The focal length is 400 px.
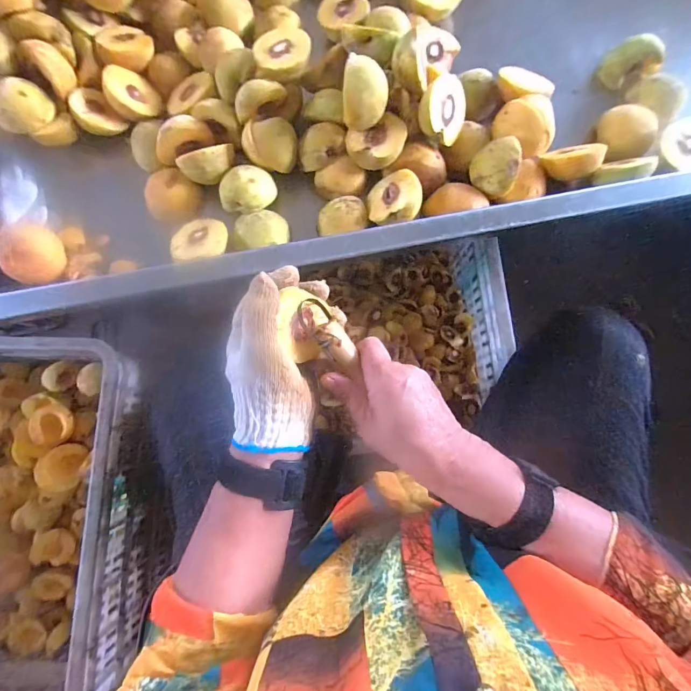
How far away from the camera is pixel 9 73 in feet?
1.374

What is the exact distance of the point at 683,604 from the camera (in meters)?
0.239

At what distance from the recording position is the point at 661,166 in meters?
0.428

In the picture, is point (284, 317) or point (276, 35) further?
point (276, 35)

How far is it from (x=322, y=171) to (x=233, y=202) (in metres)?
0.098

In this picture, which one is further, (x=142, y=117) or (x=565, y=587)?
(x=142, y=117)

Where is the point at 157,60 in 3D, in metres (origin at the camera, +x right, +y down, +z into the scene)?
(-0.217, -0.328, 0.459)

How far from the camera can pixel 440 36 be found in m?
0.447

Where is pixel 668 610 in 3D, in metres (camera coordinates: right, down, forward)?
(0.193, 0.158, 0.238)

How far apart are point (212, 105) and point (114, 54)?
0.468 feet

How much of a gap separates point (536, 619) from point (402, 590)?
0.077 m

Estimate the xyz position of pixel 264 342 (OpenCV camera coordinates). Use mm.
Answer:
(-54, -2, 267)

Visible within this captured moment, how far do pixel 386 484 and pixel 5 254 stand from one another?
436 millimetres

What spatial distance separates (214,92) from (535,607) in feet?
1.755

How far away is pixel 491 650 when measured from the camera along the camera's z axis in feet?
0.657

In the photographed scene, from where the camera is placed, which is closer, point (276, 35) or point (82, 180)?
point (276, 35)

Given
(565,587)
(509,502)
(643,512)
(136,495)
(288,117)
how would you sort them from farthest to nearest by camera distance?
(136,495)
(288,117)
(643,512)
(509,502)
(565,587)

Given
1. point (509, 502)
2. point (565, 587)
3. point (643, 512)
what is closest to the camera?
point (565, 587)

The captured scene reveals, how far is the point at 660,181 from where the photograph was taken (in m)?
0.393

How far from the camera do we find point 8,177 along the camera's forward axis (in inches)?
17.44

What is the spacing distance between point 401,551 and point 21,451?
0.616m

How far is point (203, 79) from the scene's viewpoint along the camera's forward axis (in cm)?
44.0

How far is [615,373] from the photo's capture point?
404mm
